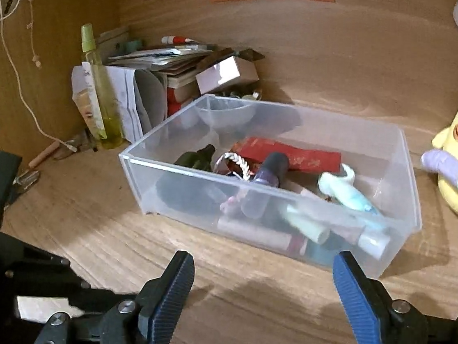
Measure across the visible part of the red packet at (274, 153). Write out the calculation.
Physical size ≈ 13.0 cm
Endpoints: (233, 145), (340, 166)
Size in pixels = √((340 - 233)² + (166 - 145)²) = 109 px
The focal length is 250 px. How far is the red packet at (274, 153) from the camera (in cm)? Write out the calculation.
Depth = focal length · physical size / size in pixels = 250 · 13.0 / 109 = 29.8 cm
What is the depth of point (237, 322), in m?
0.17
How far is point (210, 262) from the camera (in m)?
0.21
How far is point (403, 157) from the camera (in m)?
0.22
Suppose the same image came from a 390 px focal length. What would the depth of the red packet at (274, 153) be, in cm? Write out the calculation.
Depth = focal length · physical size / size in pixels = 390 · 13.0 / 109 = 46.5 cm
